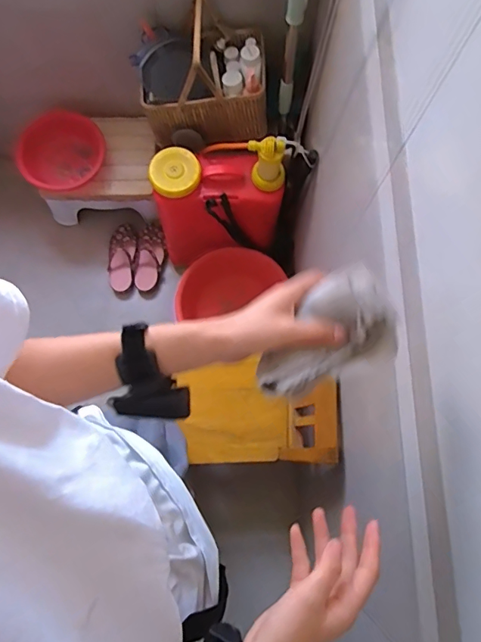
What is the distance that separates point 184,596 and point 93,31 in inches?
52.75

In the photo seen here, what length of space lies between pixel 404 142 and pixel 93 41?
1.059 m

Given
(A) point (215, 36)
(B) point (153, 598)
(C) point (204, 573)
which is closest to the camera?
(B) point (153, 598)

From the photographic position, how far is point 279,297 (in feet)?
1.424

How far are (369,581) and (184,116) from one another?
105.9cm

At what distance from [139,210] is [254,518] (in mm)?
1001

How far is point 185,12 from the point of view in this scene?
115.9 centimetres

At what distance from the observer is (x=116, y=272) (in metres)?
1.502

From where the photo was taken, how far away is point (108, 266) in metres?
1.497

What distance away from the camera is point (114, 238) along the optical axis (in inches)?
59.78

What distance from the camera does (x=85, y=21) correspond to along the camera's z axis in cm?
120.4

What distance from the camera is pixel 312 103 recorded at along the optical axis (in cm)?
108.5

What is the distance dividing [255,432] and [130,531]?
0.792 m

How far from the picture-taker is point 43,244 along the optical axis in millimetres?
1537

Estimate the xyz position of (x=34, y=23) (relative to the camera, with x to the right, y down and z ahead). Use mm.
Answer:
(-542, -779, 1212)

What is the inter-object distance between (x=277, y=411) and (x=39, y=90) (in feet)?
3.941

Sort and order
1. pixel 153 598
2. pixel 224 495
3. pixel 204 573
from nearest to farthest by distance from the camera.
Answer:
pixel 153 598 < pixel 204 573 < pixel 224 495

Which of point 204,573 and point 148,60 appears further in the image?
point 148,60

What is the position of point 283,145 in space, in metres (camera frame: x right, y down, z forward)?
(0.092, -0.390, 1.047)

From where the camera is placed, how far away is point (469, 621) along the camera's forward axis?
42.5 centimetres

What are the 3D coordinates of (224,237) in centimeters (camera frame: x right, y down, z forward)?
(-4.9, -24.7, 138.2)

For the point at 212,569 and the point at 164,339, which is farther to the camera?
the point at 212,569
